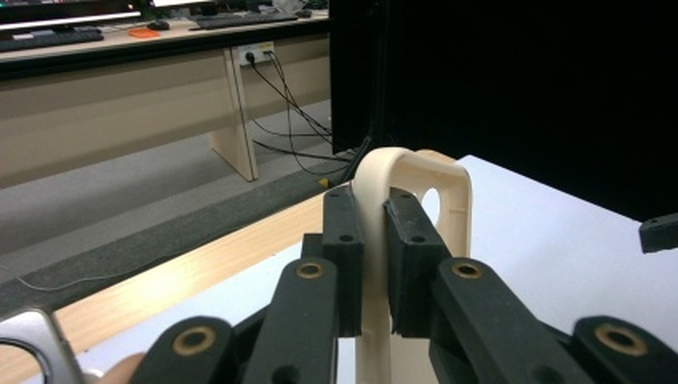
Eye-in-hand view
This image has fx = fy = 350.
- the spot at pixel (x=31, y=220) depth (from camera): 5 ft
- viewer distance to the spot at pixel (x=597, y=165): 3 ft
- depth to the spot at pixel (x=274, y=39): 4 ft
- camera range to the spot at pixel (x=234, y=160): 6 ft
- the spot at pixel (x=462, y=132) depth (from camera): 4 ft
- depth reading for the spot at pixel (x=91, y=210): 5 ft
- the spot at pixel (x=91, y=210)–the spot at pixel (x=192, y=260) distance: 5 ft
